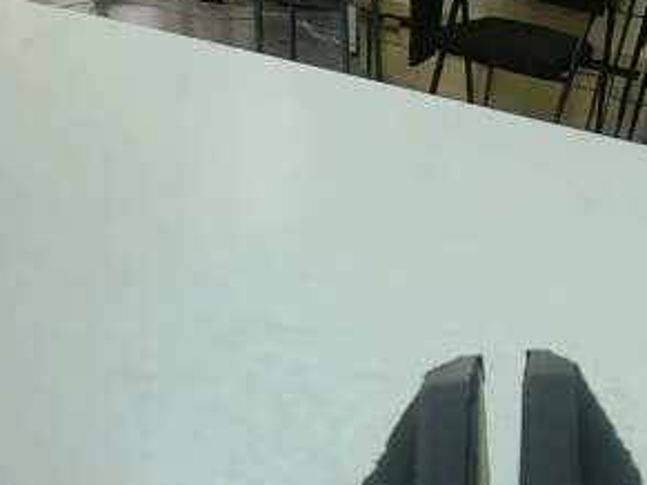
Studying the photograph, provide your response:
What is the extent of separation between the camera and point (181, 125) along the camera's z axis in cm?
57.3

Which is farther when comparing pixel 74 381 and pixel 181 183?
pixel 181 183

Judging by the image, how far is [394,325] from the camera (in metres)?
0.330

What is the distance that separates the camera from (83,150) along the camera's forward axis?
517 millimetres

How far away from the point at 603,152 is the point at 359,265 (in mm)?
310

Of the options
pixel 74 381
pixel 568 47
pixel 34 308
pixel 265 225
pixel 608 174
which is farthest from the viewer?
pixel 568 47

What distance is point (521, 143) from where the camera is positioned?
58.2 cm

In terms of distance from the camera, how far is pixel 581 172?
0.527 metres

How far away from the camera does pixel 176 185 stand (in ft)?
1.551

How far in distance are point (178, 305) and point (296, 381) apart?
0.080 metres

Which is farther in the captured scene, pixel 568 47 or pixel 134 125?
pixel 568 47

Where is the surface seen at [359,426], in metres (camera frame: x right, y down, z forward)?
(0.012, 0.072, 0.264)

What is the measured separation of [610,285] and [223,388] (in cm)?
22.6

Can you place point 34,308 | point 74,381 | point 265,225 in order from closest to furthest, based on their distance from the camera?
1. point 74,381
2. point 34,308
3. point 265,225

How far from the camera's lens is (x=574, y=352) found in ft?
1.011

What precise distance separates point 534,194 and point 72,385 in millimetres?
331

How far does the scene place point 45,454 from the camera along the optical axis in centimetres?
25.5

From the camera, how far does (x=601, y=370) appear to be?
0.970 feet

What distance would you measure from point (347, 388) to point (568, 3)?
277.9 cm

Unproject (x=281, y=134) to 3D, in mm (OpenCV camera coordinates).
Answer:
(-29, -80, 567)

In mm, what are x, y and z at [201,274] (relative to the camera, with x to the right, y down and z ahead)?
(-61, 18, 371)

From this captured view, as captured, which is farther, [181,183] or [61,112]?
[61,112]

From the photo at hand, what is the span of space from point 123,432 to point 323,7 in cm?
276.3
